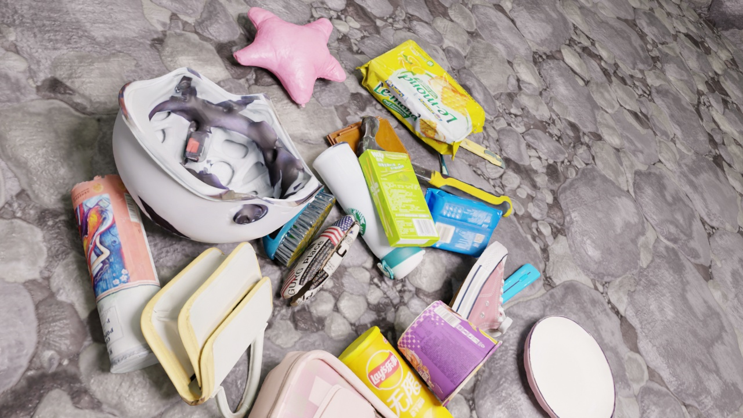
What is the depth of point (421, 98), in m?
0.982
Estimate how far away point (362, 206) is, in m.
0.786
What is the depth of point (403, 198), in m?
0.793
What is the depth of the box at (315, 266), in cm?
74.5
